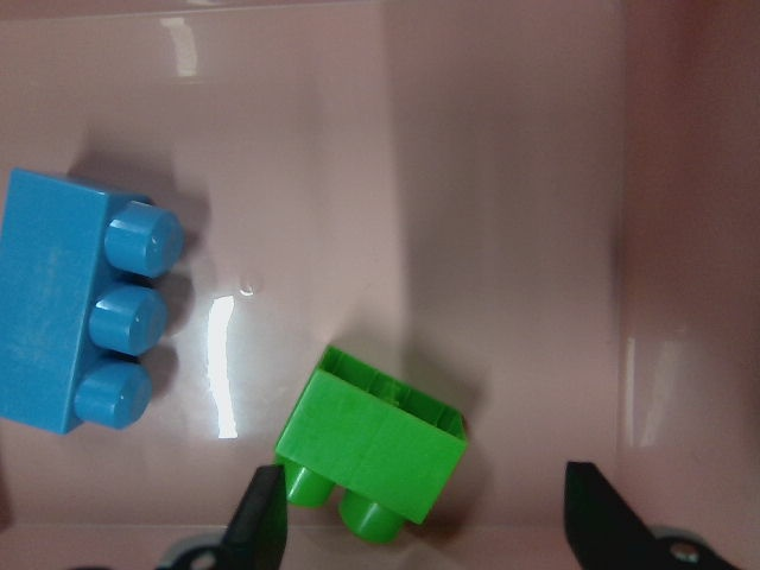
Determine the axial distance between the fingertips and the green block. (Unit: centimeters) 4.5
How far left or right should I steer the arm to line up with the green block, in centimeters? left 1.9
